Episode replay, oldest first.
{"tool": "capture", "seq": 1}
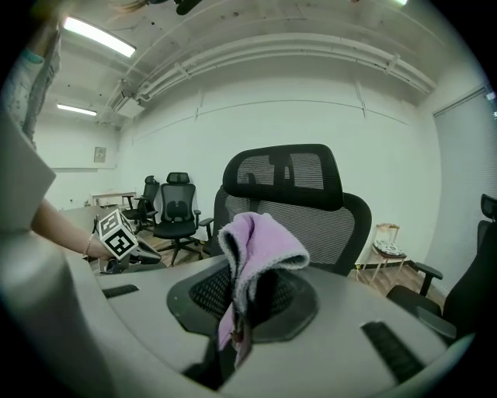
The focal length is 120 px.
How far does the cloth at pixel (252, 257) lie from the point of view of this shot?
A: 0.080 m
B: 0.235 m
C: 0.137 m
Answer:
A: 0.080 m
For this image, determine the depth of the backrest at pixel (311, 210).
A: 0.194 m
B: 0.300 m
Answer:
B: 0.300 m
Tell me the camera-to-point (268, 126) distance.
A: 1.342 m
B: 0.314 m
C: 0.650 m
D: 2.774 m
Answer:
A: 1.342 m
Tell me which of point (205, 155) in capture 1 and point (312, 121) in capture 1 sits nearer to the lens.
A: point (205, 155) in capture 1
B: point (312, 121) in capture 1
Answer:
B: point (312, 121) in capture 1
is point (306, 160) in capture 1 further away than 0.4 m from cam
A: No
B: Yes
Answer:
A: No
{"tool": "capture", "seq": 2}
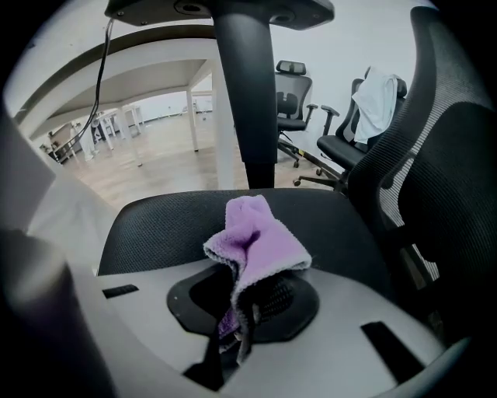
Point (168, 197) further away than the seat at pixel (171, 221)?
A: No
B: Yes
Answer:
B: Yes
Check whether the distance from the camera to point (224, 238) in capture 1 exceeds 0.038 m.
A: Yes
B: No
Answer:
A: Yes
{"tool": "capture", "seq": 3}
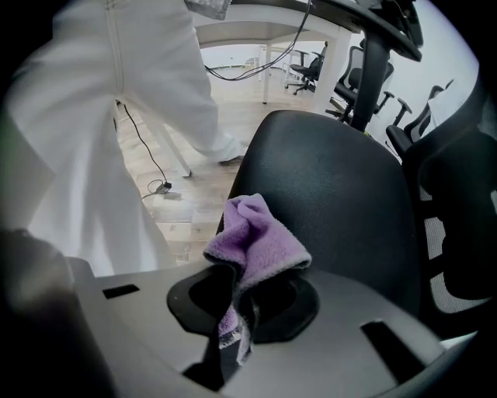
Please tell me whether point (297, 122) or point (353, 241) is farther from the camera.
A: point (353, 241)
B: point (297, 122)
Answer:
B: point (297, 122)
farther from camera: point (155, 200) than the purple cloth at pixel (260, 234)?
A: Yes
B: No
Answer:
A: Yes
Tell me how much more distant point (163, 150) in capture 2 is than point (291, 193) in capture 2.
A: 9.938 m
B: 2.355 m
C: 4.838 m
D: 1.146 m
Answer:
D: 1.146 m
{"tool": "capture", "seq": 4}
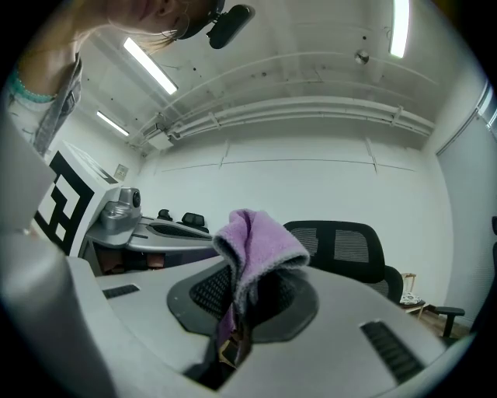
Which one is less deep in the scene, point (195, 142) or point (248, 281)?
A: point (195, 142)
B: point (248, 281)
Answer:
B: point (248, 281)
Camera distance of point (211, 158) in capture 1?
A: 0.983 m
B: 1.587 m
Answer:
B: 1.587 m
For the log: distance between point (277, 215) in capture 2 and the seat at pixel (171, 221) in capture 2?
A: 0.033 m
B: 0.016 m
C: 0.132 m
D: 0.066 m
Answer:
C: 0.132 m
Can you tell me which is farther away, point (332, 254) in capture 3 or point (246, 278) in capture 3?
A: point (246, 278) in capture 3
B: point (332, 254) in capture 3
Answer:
B: point (332, 254) in capture 3
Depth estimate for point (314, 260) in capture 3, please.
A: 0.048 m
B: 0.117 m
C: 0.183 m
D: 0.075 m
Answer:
B: 0.117 m
